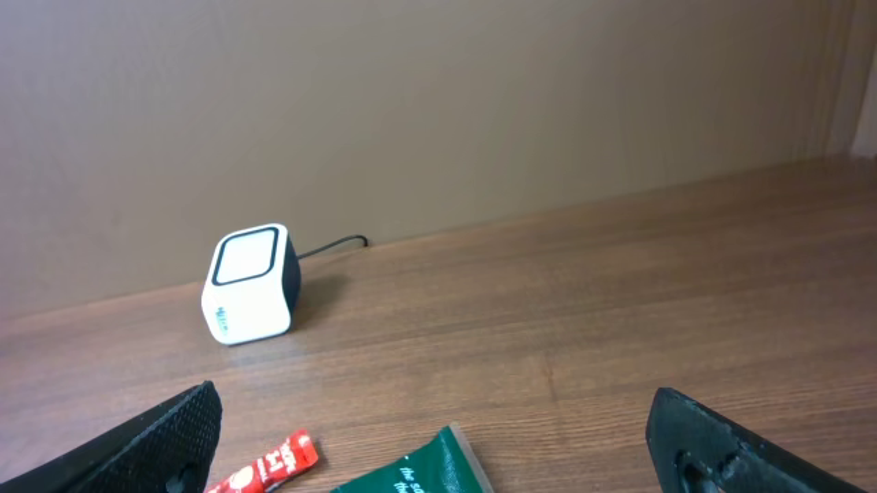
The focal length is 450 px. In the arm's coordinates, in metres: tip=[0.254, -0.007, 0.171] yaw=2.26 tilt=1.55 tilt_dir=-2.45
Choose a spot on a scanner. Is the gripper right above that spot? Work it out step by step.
Scanner: at (252, 285)
Where the gripper would land: below the picture
Offset right in the picture: about -0.220 m
Offset up in the picture: about 0.325 m
Picture right, in the arm's axes = (cos(yaw), sin(yaw)) = (cos(2.26), sin(2.26)) = (-0.636, 0.772)
Picture up, in the arm's axes = (-sin(yaw), cos(yaw)) = (-0.772, -0.636)
Move = offset right * picture right + offset up * picture up = -0.220 * (-0.636, 0.772) + 0.325 * (-0.772, -0.636) = (-0.111, -0.377) m
Target = tip + move = (0.254, -0.007) + (-0.111, -0.377) = (0.143, -0.384) m
Distance to move = sqrt((-0.111)^2 + (-0.377)^2) = 0.393 m
Lined up (within 0.02 m)? 0.393 >= 0.02, so no
